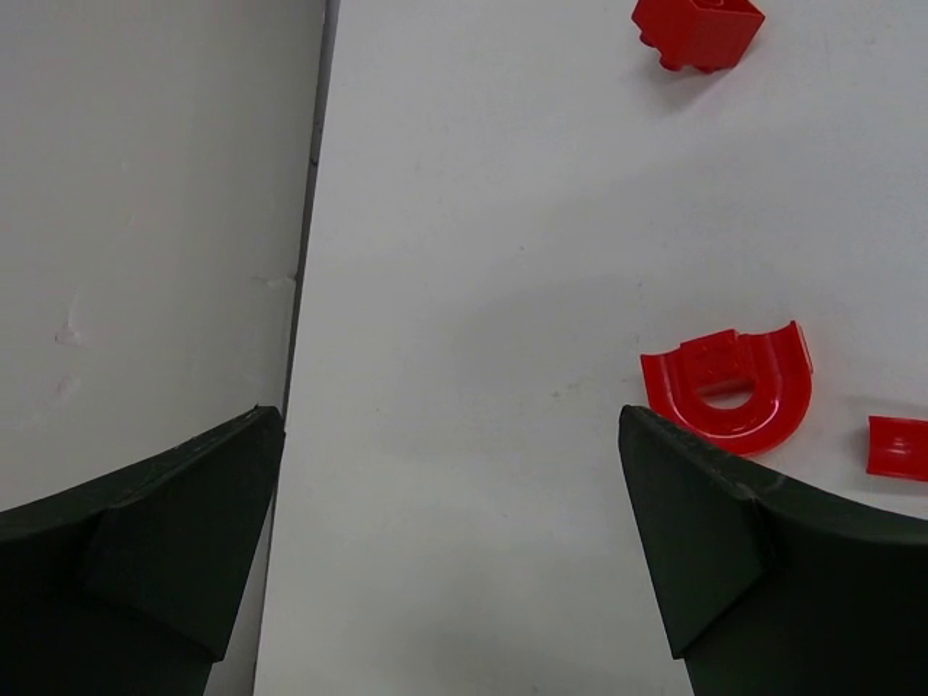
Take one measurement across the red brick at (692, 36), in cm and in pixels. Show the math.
Physical size: about 4.0 cm
Edges: (640, 36), (754, 36)
Apparent size = 754 - 640 = 114 px
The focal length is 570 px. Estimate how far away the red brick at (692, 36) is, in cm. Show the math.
Distance = focal length * physical size / apparent size = 570 * 4.0 / 114 = 20.0 cm
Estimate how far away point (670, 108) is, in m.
0.23
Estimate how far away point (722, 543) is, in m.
0.09
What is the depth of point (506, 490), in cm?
24.1
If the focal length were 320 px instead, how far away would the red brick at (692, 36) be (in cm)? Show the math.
Distance = focal length * physical size / apparent size = 320 * 4.0 / 114 = 11.2 cm
